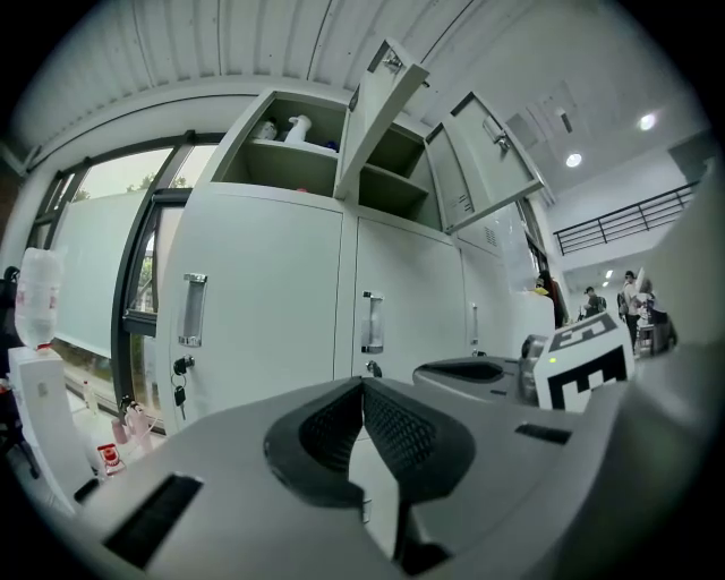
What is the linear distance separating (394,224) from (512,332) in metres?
0.568

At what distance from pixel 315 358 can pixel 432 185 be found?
0.593 m

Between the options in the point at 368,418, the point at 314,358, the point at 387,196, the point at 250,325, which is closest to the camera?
the point at 368,418

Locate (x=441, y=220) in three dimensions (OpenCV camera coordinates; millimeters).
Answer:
(227, -203, 437)

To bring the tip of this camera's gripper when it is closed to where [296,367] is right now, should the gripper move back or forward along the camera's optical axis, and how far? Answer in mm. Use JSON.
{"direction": "forward", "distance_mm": 129}

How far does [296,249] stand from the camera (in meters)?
0.267

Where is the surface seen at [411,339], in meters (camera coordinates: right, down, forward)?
(0.099, 0.093, 0.320)

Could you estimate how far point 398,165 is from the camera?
624 mm

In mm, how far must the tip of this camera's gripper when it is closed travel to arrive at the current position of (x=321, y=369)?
174

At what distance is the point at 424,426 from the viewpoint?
2.24 inches

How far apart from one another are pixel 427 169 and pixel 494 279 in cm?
43.9

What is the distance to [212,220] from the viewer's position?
0.220 metres

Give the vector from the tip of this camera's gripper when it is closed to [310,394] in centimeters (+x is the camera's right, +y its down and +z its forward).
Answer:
(-3.6, 0.4, -2.6)

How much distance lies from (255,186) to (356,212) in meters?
0.198

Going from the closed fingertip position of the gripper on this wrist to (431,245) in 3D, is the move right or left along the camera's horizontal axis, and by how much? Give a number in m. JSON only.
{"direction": "right", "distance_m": 0.157}

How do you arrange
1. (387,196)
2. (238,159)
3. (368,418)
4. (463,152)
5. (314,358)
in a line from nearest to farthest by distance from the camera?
(368,418), (314,358), (238,159), (463,152), (387,196)

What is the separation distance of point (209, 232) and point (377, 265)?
301 mm

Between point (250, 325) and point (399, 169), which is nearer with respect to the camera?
point (250, 325)

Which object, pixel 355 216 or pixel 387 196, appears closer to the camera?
pixel 355 216

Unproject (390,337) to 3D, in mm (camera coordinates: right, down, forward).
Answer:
(54, 83, 305)

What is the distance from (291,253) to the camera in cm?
26.4

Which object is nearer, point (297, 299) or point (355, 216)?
point (297, 299)

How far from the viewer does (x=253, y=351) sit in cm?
22.0

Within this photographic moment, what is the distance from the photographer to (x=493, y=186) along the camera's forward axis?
281 mm

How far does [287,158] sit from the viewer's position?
382mm

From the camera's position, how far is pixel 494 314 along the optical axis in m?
0.446

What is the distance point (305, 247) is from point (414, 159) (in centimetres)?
63.7
